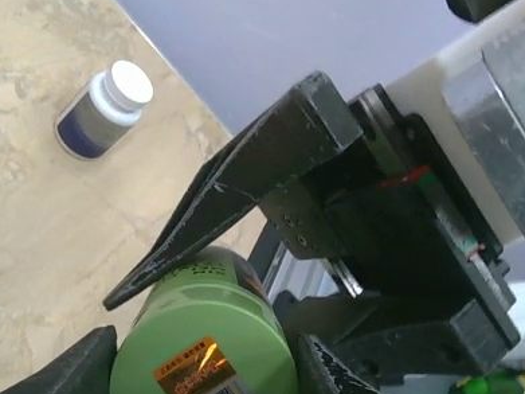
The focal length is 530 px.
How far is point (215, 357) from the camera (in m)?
0.131
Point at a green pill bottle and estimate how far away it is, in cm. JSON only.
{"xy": [203, 385], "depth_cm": 13.2}
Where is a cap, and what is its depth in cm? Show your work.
Position in the image: (128, 86)
Endpoints: (110, 66), (144, 104)
Apparent size = sqrt((144 - 110)**2 + (104 - 66)**2) = 51 px
Actual size ~ 3.8 cm
Distance from the camera = focal length * actual size / apparent size = 530 * 3.8 / 51 = 39.5 cm
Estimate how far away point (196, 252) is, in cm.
18.6
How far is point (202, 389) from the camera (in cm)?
13.2
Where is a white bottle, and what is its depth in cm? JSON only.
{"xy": [105, 110], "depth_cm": 41.9}
